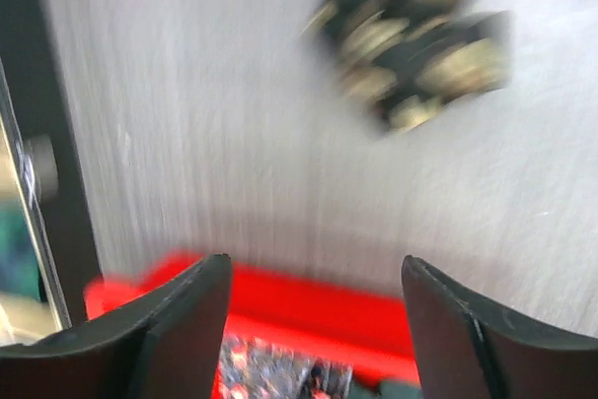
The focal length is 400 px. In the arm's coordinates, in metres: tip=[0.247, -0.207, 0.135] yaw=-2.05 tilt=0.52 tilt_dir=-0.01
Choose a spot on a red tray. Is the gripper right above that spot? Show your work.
Red tray: pixel (357, 328)
Going straight down, the gripper lands at: (365, 167)
Error right in the image ≈ 0.005 m (as if seen from straight overhead; perspective puts the point's pixel left of the landing spot)
Error up in the image ≈ -0.091 m
Image right, in the arm's axes = (cos(yaw), sin(yaw)) = (cos(-2.05), sin(-2.05)) = (-0.461, -0.887)
Image up, in the arm's axes = (-sin(yaw), cos(yaw)) = (0.887, -0.461)
Move = error right × image right + error up × image up = 0.005 × (-0.461, -0.887) + (-0.091) × (0.887, -0.461) = (-0.083, 0.038) m
Target = tip + move = (0.247, -0.207) + (-0.083, 0.038) = (0.164, -0.169) m
Distance to move = √((-0.083)² + 0.038²) = 0.091 m
Lined up (within 0.02 m)? 0.091 ≥ 0.02, so no
